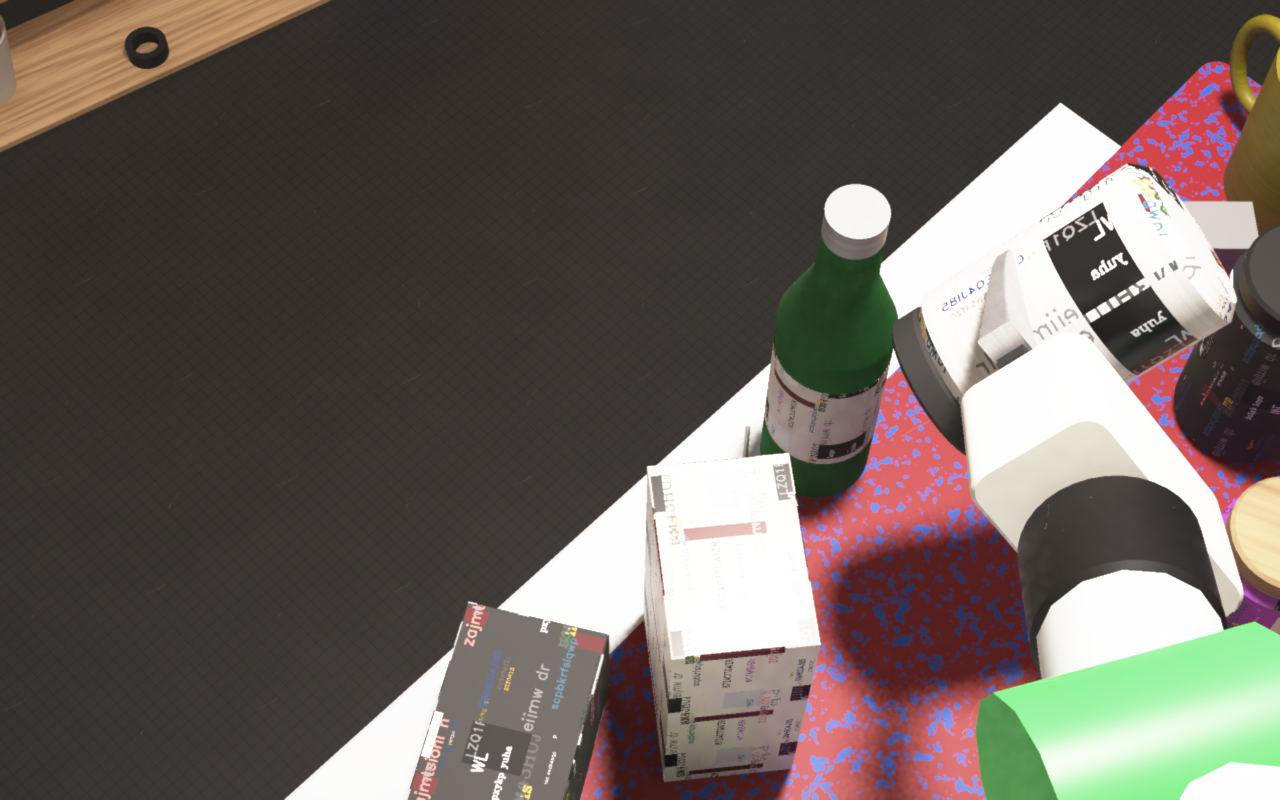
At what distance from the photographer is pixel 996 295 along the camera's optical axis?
795mm

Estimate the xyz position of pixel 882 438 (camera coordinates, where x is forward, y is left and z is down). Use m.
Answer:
(1.109, -0.135, 0.021)

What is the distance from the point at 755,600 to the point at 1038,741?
0.967 feet

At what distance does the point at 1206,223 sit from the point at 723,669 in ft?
1.425

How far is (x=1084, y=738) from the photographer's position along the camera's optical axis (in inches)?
23.27

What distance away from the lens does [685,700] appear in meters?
0.912

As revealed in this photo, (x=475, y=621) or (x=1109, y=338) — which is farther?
(x=475, y=621)

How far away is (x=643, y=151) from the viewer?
233.1cm

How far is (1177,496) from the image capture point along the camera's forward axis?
0.714 meters

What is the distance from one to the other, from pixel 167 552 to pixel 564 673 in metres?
1.203

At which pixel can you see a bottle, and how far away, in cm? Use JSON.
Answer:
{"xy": [833, 349], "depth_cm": 96.2}

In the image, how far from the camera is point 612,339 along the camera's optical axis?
2205mm

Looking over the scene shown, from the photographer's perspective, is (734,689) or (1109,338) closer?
(1109,338)

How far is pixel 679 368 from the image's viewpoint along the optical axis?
2.188 meters

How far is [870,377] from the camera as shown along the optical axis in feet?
3.232

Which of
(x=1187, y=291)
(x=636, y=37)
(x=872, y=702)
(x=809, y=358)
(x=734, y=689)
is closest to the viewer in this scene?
(x=1187, y=291)

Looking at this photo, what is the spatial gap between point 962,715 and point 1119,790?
0.450 m

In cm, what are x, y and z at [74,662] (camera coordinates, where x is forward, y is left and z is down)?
(201.3, 57.1, 26.5)
